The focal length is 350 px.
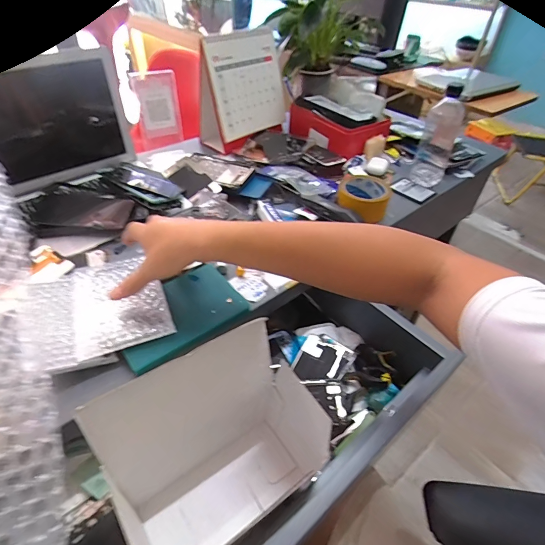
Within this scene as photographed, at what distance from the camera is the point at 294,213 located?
650 millimetres

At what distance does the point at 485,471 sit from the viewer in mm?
1007

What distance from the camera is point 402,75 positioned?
5.183 feet

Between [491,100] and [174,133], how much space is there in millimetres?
1139

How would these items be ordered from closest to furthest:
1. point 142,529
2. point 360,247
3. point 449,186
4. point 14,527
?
point 14,527 → point 360,247 → point 142,529 → point 449,186

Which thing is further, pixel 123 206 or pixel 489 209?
pixel 489 209

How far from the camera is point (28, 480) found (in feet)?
0.64

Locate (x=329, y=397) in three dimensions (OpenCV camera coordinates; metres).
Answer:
(0.090, 0.194, 0.545)

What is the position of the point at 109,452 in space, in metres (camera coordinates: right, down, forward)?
(-0.152, 0.167, 0.325)

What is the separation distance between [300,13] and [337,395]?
2.692 ft

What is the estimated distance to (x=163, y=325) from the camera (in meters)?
0.43

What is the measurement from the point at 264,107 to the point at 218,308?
599 mm

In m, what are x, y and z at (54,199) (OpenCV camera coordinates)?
(-0.388, -0.130, 0.623)

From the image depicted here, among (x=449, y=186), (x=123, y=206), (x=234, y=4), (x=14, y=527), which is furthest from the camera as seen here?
(x=234, y=4)

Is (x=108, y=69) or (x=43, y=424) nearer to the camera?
(x=43, y=424)

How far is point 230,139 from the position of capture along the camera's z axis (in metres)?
0.81

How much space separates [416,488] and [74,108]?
1455mm

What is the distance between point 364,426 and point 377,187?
427mm

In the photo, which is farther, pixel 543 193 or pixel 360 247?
pixel 543 193

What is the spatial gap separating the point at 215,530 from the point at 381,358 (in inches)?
13.54

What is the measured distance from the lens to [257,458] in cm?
47.1

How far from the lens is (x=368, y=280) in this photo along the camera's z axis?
370 mm

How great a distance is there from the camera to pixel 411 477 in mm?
1004
